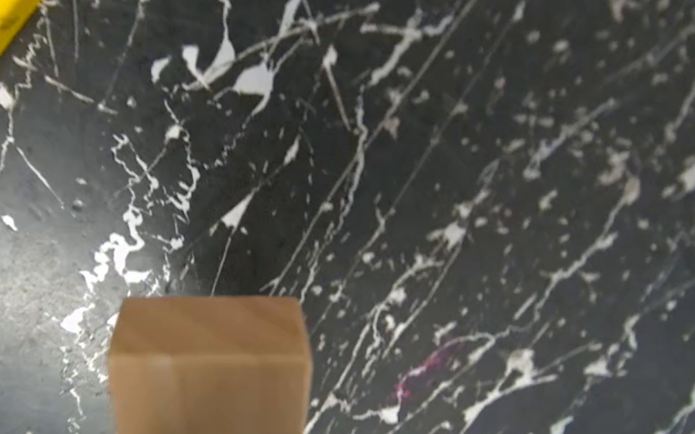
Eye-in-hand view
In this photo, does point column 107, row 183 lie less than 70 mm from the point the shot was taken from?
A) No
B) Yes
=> A) No
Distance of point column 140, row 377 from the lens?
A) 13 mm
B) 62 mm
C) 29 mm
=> B) 62 mm
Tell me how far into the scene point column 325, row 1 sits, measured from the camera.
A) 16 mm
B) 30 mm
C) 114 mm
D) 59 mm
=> C) 114 mm
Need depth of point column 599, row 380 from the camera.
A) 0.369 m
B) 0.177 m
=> B) 0.177 m
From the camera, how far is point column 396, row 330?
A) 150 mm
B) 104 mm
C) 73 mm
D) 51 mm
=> A) 150 mm
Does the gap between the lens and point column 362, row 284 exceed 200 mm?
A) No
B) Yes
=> A) No
